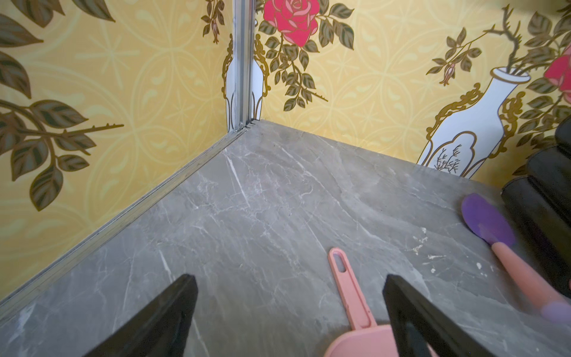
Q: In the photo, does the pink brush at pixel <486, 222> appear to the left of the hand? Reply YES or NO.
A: NO.
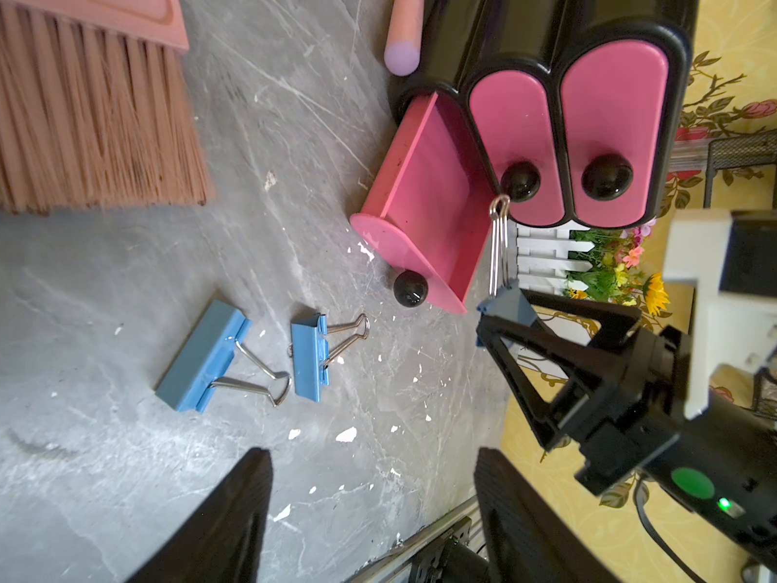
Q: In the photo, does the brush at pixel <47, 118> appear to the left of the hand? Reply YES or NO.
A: YES.
